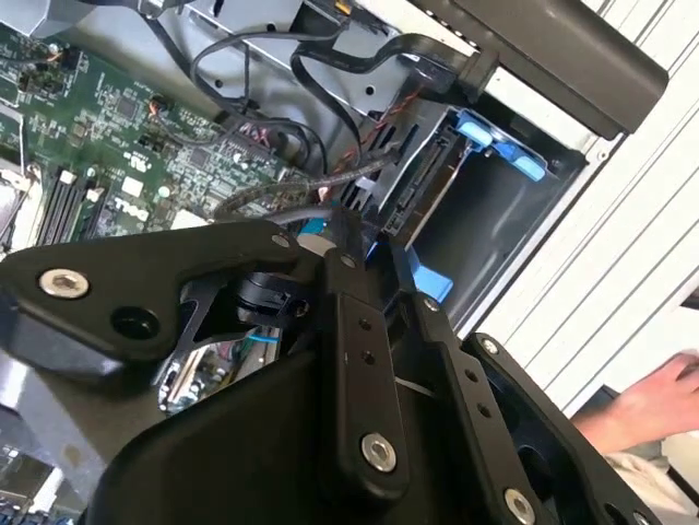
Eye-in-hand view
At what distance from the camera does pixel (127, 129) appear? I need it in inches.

12.5 inches

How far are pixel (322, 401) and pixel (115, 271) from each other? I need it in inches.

1.7 inches

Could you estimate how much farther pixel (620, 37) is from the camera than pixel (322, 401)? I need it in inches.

4.1 inches

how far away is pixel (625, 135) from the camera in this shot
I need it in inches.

7.5 inches

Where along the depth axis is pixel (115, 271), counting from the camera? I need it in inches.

3.0 inches

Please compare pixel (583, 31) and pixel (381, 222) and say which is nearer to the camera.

pixel (583, 31)

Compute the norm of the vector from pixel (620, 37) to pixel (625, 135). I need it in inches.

1.6 inches

